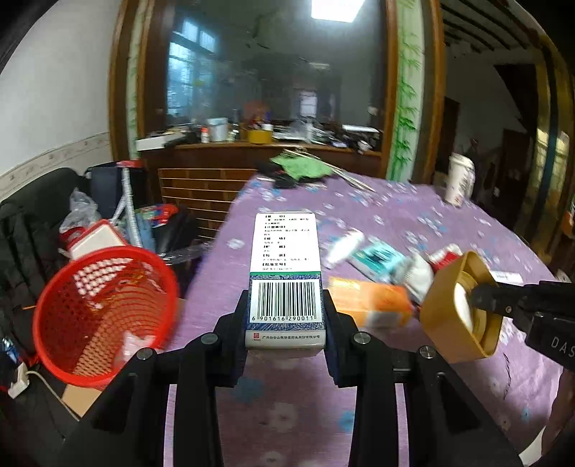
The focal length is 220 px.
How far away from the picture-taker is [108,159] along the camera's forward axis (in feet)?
3.422

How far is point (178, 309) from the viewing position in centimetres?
22.5

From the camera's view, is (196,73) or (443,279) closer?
(443,279)

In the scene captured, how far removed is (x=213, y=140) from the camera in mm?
906

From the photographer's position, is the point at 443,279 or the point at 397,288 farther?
the point at 397,288

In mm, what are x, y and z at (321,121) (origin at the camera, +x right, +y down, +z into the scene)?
(168, -562, 946)

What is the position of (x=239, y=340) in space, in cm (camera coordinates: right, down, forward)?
(-1.8, 4.0, 7.9)

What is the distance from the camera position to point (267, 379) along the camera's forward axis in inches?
6.49

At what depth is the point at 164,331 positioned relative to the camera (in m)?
0.165

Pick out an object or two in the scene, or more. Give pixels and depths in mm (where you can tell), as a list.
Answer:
- black sofa (25,230)
- orange box (370,302): 220 mm
- barcode (286,300): 94 mm
- red mesh basket (101,313)

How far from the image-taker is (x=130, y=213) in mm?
728

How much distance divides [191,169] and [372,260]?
933mm

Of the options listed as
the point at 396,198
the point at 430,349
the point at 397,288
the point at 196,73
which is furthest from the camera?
the point at 196,73

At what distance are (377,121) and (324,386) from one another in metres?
1.085

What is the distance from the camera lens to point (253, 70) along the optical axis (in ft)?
2.743

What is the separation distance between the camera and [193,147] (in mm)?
880

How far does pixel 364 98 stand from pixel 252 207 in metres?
0.861

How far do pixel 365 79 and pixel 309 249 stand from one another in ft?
3.635
